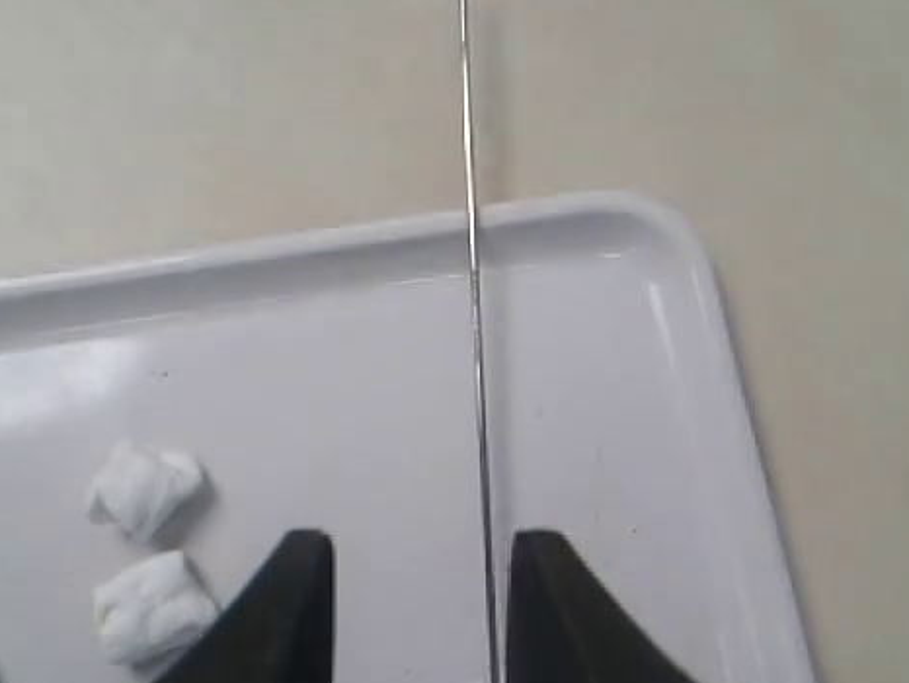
The gripper's vertical error to the metal skewer, expressed in its own frame, is 0.05 metres up.
Depth-wise, along the approach, the tray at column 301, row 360 lies in front of the fingers by 0.16 metres.
The along-axis distance from the fingertips to the metal skewer works out to 0.21 metres.
The left/right gap between the gripper fingers and the tray measures 0.04 metres to the left.
To bring the tool in line with the metal skewer, nudge it right.
